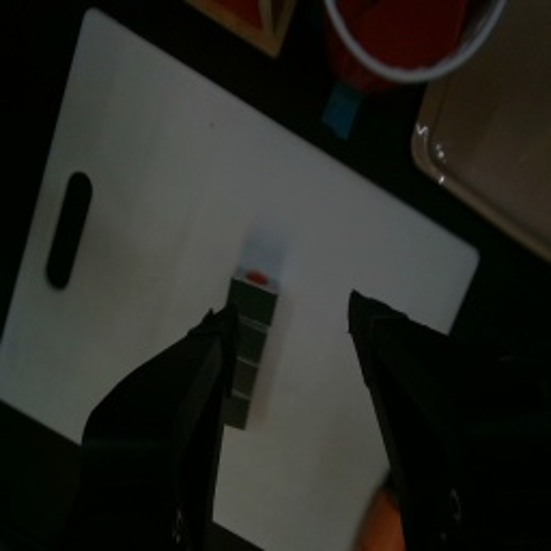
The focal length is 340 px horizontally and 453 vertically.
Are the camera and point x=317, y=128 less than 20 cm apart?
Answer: No
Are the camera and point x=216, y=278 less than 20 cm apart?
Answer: No
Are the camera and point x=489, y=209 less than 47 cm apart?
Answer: Yes
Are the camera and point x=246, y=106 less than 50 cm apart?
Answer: Yes
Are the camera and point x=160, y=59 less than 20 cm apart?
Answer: No
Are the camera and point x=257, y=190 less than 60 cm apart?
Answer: Yes
